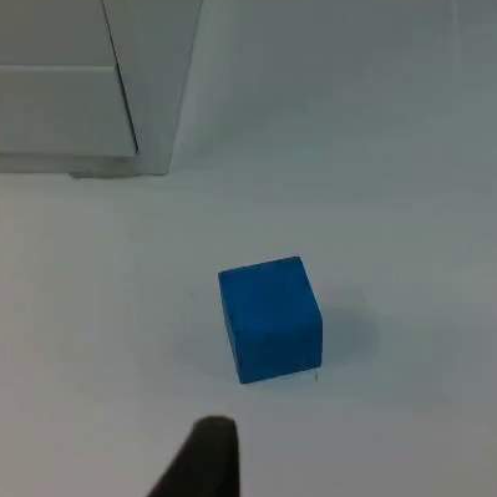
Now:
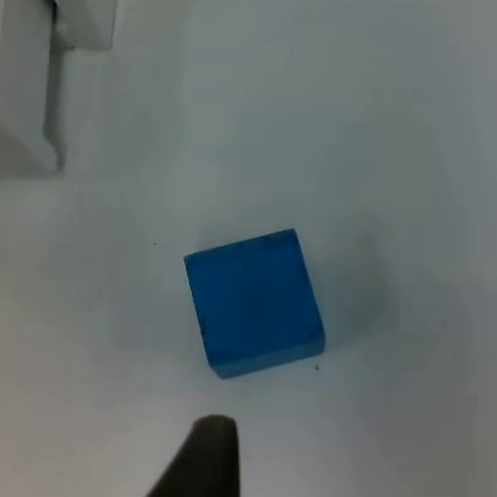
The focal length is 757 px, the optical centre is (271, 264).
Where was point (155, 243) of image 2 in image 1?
[191, 294]
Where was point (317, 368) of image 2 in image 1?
[316, 377]
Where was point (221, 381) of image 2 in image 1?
[239, 388]
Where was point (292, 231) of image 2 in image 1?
[297, 257]
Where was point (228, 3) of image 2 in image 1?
[252, 148]
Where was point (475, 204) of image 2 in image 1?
[436, 270]
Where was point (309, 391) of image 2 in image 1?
[311, 395]
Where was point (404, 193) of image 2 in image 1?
[382, 262]
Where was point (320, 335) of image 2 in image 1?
[319, 323]
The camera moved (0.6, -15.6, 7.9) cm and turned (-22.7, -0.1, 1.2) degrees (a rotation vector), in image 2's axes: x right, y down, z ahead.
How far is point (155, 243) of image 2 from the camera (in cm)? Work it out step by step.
Same point in image 1: (191, 294)
Lens distortion: small
Corrected for the turn = (191, 294) rotated by (22.7, 0.1, -1.2) degrees = (185, -16)
Disparity in y = -16 − 243 = -259 px
Pixels from centre = -16 − 264 = -280 px
Depth = (focal length × move down − pixels from centre × move ahead) ÷ disparity = (757 × (-15.6) − (-280) × 7.9) ÷ (-259) = (-11809.2 − (-2212)) ÷ (-259) = -9597.2 ÷ (-259) = 37.1 cm
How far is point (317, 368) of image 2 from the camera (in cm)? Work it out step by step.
Same point in image 1: (316, 377)
Lens distortion: small
Corrected for the turn = (316, 377) rotated by (22.7, 0.1, -1.2) degrees = (317, 71)
Disparity in y = 71 − 368 = -297 px
Pixels from centre = 71 − 264 = -193 px
Depth = (focal length × move down − pixels from centre × move ahead) ÷ disparity = (757 × (-15.6) − (-193) × 7.9) ÷ (-297) = (-11809.2 − (-1524.7)) ÷ (-297) = -10284.5 ÷ (-297) = 34.6 cm
